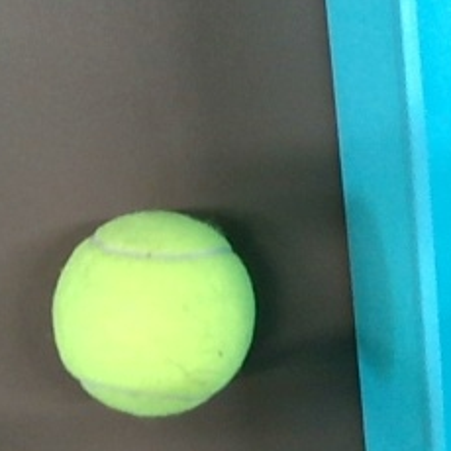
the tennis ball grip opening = 6.3 cm
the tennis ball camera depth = 22.6 cm
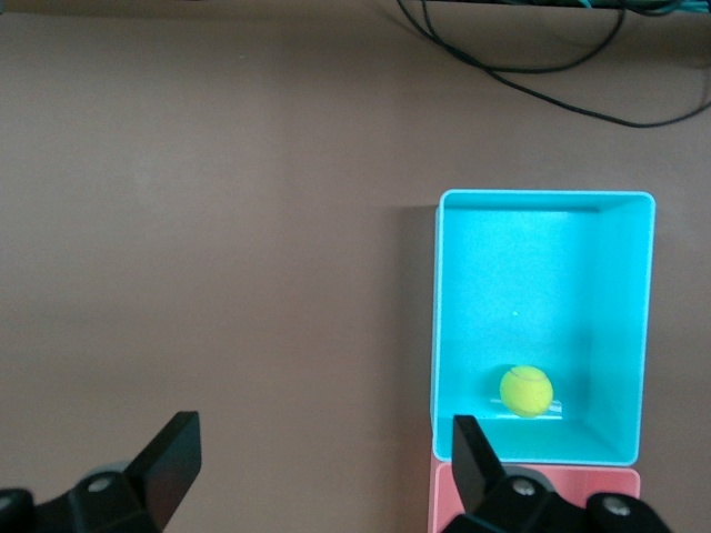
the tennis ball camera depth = 54.6 cm
